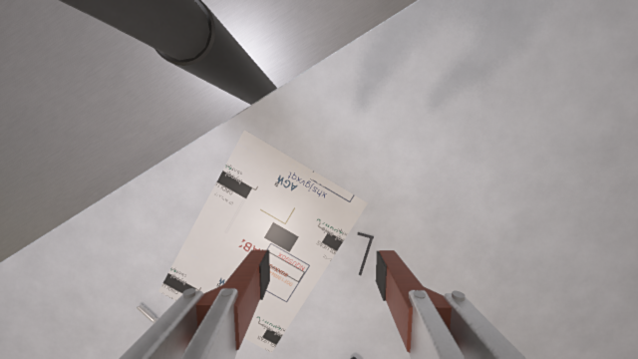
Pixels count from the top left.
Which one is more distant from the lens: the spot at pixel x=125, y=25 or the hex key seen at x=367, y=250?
The hex key seen at x=367, y=250

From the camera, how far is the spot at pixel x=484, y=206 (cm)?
About 35.5 cm

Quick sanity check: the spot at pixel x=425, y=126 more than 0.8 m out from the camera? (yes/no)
No

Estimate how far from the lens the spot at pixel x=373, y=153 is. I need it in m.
About 0.349 m

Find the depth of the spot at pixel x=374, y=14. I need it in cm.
About 93.3 cm

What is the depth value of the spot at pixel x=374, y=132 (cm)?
About 34.4 cm

